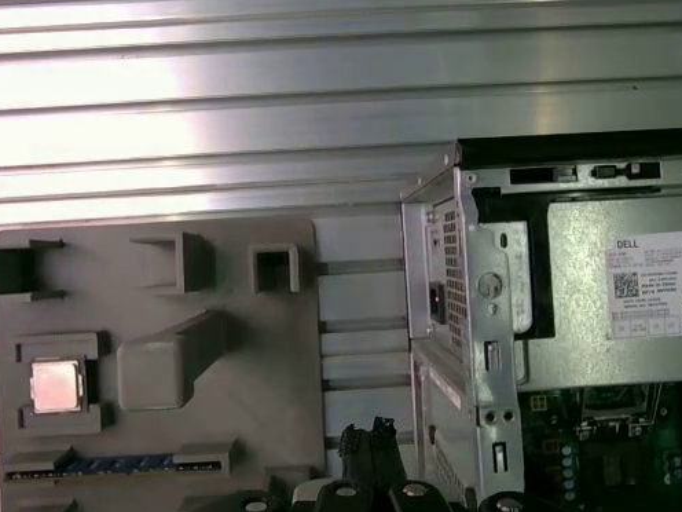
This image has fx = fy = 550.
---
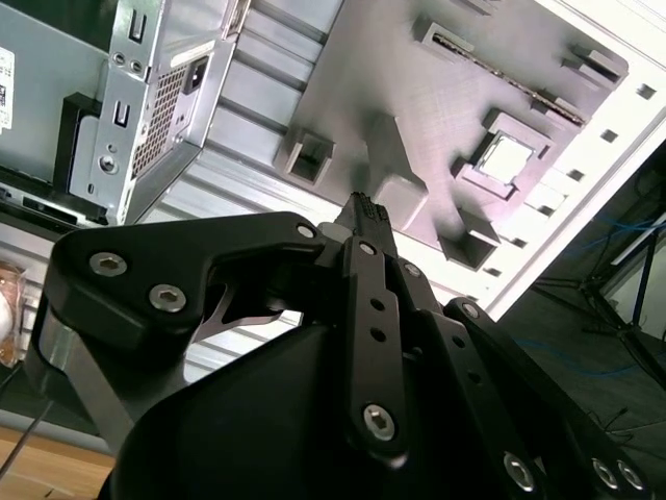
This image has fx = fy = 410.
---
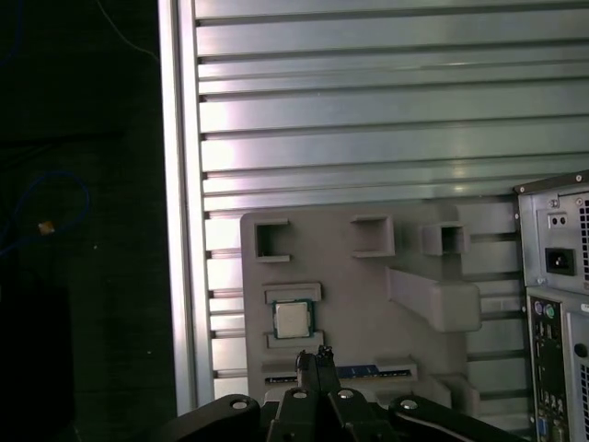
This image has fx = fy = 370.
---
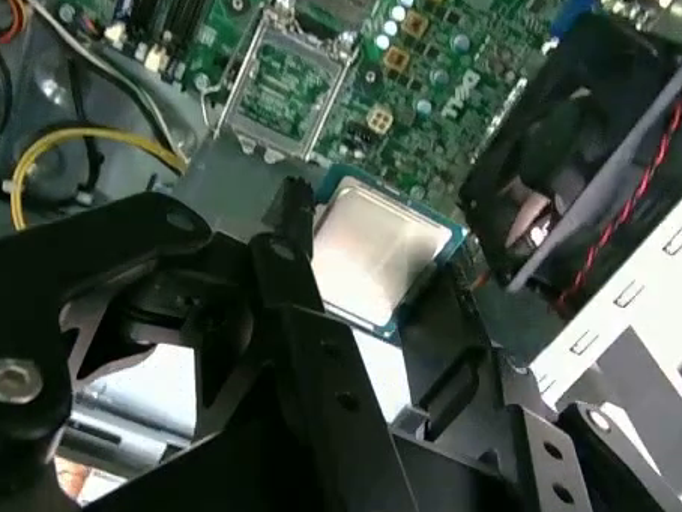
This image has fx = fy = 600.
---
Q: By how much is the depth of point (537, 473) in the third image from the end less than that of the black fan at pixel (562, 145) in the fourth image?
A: 6.1 inches.
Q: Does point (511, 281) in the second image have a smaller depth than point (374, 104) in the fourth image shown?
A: No.
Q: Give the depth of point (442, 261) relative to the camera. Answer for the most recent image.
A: 5.8 inches.
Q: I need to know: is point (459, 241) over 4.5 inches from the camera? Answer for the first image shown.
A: Yes.
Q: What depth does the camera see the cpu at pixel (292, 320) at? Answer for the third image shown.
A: 13.6 inches.
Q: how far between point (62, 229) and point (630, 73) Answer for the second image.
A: 16.2 inches.
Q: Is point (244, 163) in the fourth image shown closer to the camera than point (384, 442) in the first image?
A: No.
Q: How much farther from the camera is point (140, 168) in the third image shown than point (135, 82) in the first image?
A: 33.2 inches.
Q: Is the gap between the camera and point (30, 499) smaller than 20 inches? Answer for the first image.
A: Yes.
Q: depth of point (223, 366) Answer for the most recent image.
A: 4.2 inches.
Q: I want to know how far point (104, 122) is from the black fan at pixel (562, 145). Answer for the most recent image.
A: 9.6 inches.
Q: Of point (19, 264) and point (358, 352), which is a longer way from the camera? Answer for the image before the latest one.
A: Point (19, 264).
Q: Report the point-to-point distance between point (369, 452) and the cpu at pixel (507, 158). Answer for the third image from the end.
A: 13.0 inches.
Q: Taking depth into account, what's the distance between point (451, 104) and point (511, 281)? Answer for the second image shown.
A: 8.1 inches.
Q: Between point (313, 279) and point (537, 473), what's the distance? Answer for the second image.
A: 2.7 inches.
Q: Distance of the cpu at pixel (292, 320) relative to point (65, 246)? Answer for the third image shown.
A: 45.5 inches.
